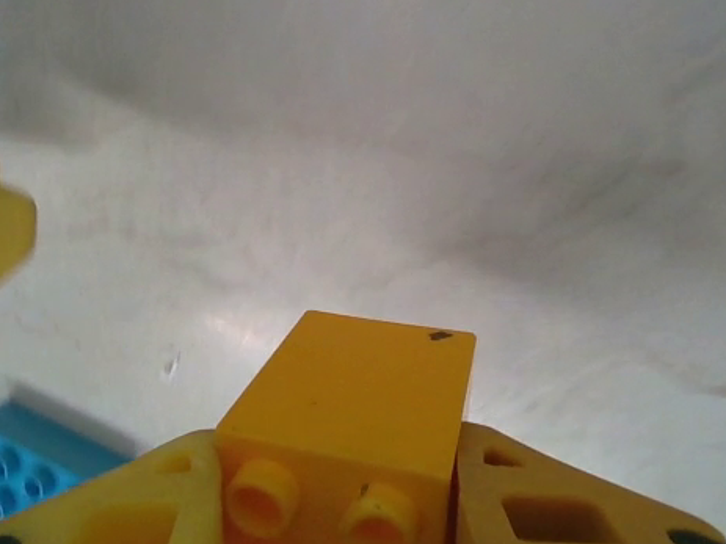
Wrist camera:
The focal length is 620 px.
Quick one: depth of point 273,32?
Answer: Around 17.3 cm
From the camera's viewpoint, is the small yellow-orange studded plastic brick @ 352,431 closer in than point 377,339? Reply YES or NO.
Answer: YES
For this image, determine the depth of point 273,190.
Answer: Around 18.2 cm
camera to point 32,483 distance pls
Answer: Around 21.0 cm
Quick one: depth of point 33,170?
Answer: Around 21.0 cm
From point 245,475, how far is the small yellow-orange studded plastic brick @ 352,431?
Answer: Around 1.5 cm
